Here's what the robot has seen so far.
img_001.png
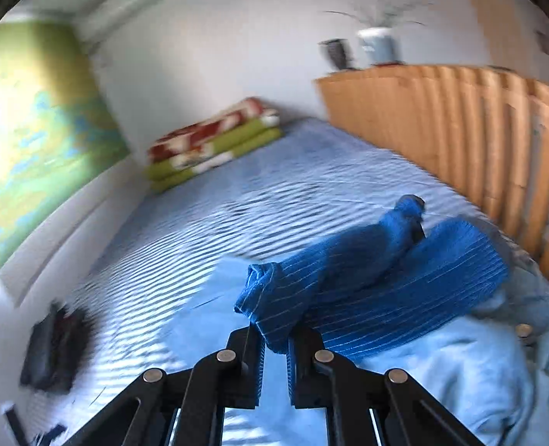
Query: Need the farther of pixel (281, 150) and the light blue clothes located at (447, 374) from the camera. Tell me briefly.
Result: Farther: pixel (281, 150)
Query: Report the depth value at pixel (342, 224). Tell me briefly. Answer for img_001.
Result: Its depth is about 0.449 m.
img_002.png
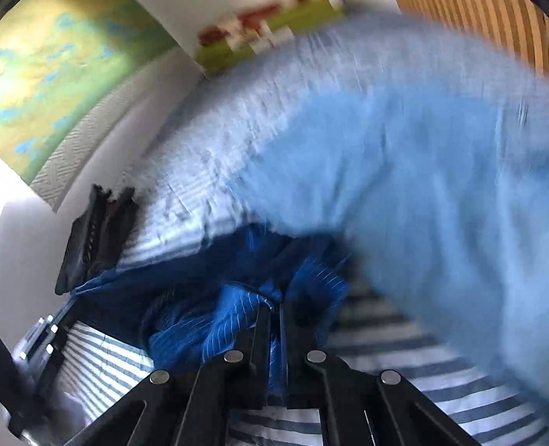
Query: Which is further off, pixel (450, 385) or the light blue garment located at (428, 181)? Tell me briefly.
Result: The light blue garment located at (428, 181) lies farther out.
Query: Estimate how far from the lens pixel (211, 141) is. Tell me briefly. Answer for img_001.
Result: Estimated at 1.302 m.
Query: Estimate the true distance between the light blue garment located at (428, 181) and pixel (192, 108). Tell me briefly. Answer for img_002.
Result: approx 1.000 m
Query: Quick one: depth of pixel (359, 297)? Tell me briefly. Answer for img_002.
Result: I'd say 0.174 m.
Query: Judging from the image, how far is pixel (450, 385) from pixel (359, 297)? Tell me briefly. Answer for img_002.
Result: Around 0.104 m, point to point.
